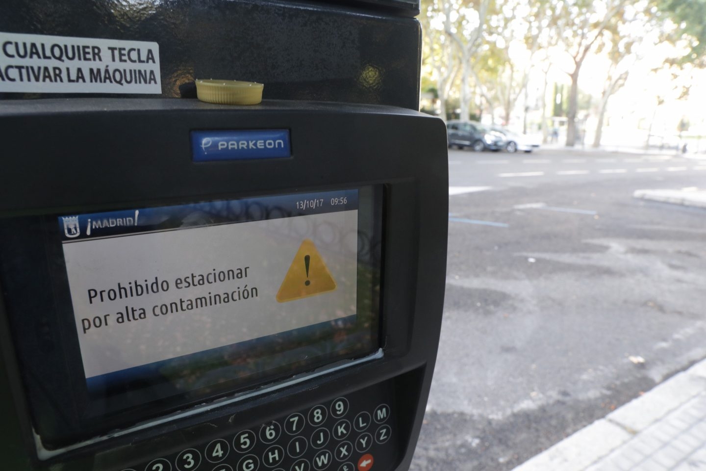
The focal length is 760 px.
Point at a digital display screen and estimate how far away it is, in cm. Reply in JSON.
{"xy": [221, 291], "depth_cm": 46.4}
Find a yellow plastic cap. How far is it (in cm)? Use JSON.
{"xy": [229, 91], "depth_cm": 42.6}
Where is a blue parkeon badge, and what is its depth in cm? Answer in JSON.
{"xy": [240, 144], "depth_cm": 42.4}
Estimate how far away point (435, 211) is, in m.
0.496
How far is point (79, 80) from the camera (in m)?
0.419
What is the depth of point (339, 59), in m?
0.496
